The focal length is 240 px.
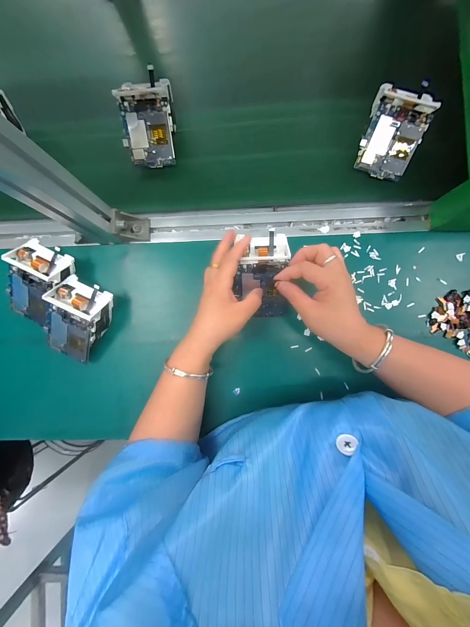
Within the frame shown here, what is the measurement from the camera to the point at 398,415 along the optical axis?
24.2cm

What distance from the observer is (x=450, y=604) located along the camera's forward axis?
12.7 centimetres

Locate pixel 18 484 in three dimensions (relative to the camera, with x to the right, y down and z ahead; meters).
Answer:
(-0.576, 0.453, 0.649)

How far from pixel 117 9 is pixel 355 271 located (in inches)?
24.03

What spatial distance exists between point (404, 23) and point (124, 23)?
0.478 metres

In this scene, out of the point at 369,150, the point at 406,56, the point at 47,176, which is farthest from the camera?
the point at 406,56

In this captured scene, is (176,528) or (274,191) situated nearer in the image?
(176,528)

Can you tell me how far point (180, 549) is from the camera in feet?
0.513

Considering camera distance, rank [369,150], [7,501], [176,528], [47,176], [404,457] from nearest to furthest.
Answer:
1. [176,528]
2. [404,457]
3. [47,176]
4. [369,150]
5. [7,501]

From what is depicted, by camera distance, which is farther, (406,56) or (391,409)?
(406,56)

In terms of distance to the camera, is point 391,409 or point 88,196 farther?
point 88,196

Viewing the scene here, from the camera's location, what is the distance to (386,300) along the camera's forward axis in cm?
36.4

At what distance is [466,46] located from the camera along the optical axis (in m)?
0.294

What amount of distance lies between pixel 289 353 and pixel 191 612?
360 mm

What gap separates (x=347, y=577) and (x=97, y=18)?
0.790 m

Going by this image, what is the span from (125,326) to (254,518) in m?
0.312

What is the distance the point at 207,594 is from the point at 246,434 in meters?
0.111

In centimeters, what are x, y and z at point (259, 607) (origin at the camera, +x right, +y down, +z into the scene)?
(1.6, 18.3, 15.2)

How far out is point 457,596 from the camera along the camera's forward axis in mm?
126

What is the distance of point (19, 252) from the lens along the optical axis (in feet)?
1.112

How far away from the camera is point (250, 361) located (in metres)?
0.476

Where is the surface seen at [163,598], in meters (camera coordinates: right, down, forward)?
(-0.041, 0.164, 0.141)

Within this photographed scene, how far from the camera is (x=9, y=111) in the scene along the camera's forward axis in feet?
1.212
